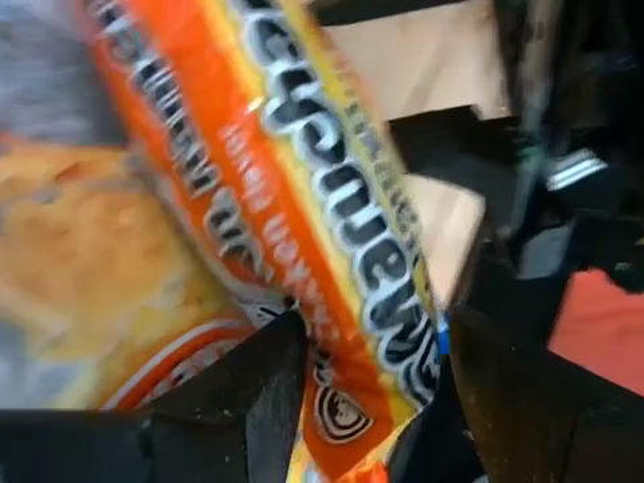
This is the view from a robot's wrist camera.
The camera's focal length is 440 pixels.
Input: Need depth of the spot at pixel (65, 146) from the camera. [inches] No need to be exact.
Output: 5
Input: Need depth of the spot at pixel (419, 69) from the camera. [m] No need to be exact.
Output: 0.30
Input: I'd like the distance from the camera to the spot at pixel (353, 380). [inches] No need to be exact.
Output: 4
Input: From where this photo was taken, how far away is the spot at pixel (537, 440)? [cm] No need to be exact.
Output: 7
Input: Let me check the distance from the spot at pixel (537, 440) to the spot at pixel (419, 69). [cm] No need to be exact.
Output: 28
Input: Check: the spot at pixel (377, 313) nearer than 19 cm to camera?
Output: yes
